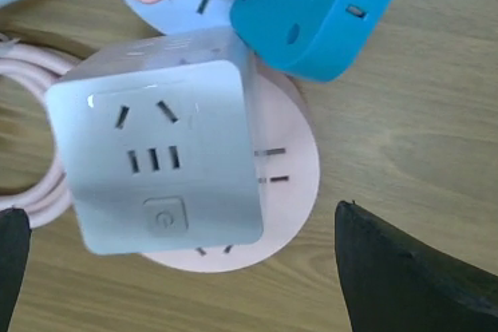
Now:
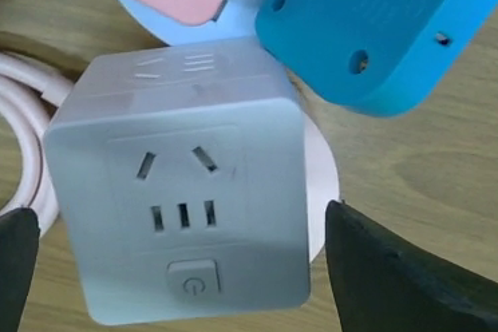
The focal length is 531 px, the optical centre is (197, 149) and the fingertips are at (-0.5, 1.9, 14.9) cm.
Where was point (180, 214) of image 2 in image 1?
[151, 158]
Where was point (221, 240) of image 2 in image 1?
[184, 180]
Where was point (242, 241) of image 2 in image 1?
[202, 182]
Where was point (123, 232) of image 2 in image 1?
[108, 173]
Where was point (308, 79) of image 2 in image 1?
[260, 52]
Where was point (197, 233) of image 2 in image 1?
[165, 174]
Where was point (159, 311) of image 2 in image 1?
[139, 241]
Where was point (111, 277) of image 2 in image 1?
[100, 212]
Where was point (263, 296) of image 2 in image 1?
[223, 232]
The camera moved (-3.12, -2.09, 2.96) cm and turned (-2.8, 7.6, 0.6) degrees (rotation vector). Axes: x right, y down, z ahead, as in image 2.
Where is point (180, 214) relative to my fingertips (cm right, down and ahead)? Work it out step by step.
In image 1: (151, 158)
Lens distortion: small
Corrected for the turn = (151, 158) rotated by (2.8, -7.6, -0.6) degrees = (79, 133)
Disparity in x = 79 - 180 = -101 px
Pixels from centre = 79 - 197 = -118 px
Depth = (focal length × move right - pixels from centre × move ahead) / disparity = (531 × (-3.12) - (-118) × 2.96) / (-101) = (-1656.72 - (-349.28)) / (-101) = -1307.44 / (-101) = 12.9 cm
Right of the camera = (x - centre x) × depth / focal length = (180 - 197) × 12.9 / 531 = -0.4 cm
Down from the camera = (y - centre y) × depth / focal length = (214 - 149) × 12.9 / 531 = 1.6 cm
From the fingertips = (right, down, depth) - fingertips = (-0.4, 1.6, 12.9) - (-0.5, 1.9, 14.9) = (0.1, -0.3, -2.0) cm
If I closed now, would that point be between the fingertips? maybe
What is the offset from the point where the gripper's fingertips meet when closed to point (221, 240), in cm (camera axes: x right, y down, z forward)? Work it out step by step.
In image 1: (184, 180)
Lens distortion: small
Corrected for the turn = (184, 180) rotated by (2.8, -7.6, -0.6) degrees = (113, 155)
Disparity in x = 113 - 221 = -108 px
Pixels from centre = 113 - 197 = -84 px
Depth = (focal length × move right - pixels from centre × move ahead) / disparity = (531 × (-3.12) - (-84) × 2.96) / (-108) = (-1656.72 - (-248.64)) / (-108) = -1408.08 / (-108) = 13.0 cm
Right of the camera = (x - centre x) × depth / focal length = (221 - 197) × 13.0 / 531 = 0.6 cm
Down from the camera = (y - centre y) × depth / focal length = (240 - 149) × 13.0 / 531 = 2.2 cm
From the fingertips = (right, down, depth) - fingertips = (0.6, 2.2, 13.0) - (-0.5, 1.9, 14.9) = (1.1, 0.3, -1.9) cm
If I closed now, would that point be between the fingertips? maybe
